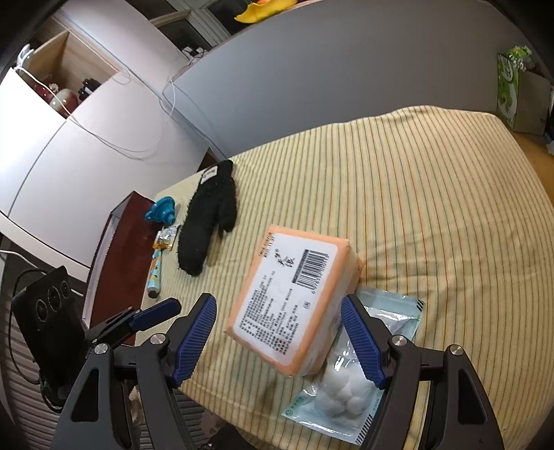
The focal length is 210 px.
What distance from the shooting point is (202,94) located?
57.4cm

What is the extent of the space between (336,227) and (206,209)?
190mm

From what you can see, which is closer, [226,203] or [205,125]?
[226,203]

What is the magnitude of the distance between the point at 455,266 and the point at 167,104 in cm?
88.9

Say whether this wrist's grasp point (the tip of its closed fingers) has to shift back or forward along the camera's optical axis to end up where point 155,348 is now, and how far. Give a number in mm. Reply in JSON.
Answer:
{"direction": "back", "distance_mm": 65}

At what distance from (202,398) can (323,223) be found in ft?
0.82

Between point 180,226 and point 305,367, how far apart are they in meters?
0.34

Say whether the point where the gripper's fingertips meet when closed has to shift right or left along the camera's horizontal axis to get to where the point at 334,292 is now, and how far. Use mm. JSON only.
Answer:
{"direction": "right", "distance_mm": 39}

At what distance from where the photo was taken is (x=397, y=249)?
169mm

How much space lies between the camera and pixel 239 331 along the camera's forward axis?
0.16 metres

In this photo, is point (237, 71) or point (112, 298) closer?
point (112, 298)

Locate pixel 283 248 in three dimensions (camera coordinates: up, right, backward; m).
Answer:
(-0.006, 0.005, -0.172)

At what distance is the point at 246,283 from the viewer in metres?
0.18

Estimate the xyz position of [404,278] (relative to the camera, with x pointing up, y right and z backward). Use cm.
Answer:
(-3.2, 10.7, -15.5)

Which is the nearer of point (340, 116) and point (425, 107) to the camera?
point (425, 107)

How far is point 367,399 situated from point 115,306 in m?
0.41

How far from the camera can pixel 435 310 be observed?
12.9cm

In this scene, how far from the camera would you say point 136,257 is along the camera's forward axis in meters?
0.36

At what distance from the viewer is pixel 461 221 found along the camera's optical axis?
0.469ft

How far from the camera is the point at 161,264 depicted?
0.36 meters

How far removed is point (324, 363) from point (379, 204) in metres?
0.16

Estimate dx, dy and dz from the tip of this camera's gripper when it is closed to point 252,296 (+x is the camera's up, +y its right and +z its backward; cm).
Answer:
(-0.9, -2.1, -3.8)

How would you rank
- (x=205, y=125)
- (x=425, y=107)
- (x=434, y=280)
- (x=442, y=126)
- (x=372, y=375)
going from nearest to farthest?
(x=372, y=375), (x=434, y=280), (x=442, y=126), (x=425, y=107), (x=205, y=125)

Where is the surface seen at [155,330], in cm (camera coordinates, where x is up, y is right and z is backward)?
(-14.8, -20.0, -28.7)

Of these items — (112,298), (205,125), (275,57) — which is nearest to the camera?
(112,298)

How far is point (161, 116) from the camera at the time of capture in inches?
23.15

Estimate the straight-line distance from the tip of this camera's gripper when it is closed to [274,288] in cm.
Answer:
2.9
